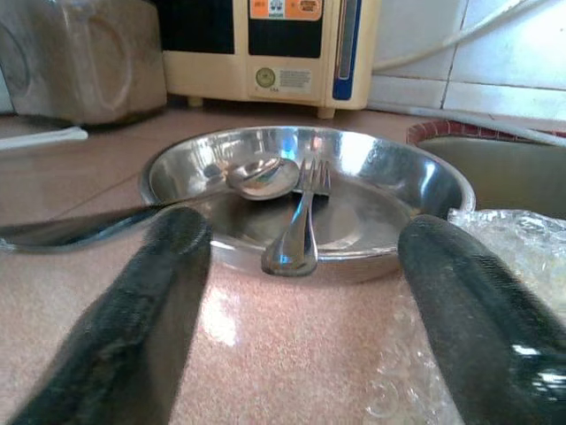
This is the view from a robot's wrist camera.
closer one? the spoon at 263,176 / pixel 187,93
The spoon at 263,176.

Work out which of pixel 531,57 and pixel 264,44 is closer to the camera.
Pixel 264,44.

The spoon at 263,176 and pixel 345,89: distance?
17.0 centimetres.

Tell me the distance between the camera and pixel 110,118.
31.6 centimetres.

